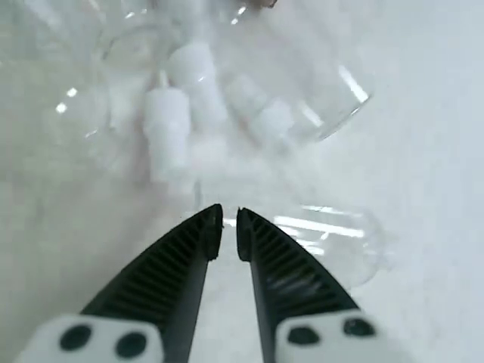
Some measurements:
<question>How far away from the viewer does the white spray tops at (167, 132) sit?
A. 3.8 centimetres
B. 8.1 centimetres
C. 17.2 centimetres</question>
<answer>C</answer>
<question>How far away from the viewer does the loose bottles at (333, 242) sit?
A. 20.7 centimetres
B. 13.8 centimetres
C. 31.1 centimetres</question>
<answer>A</answer>
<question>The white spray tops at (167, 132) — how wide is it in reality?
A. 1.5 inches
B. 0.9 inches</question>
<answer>B</answer>
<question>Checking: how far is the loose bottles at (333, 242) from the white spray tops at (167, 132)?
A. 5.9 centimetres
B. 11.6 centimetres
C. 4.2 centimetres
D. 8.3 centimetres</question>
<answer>B</answer>
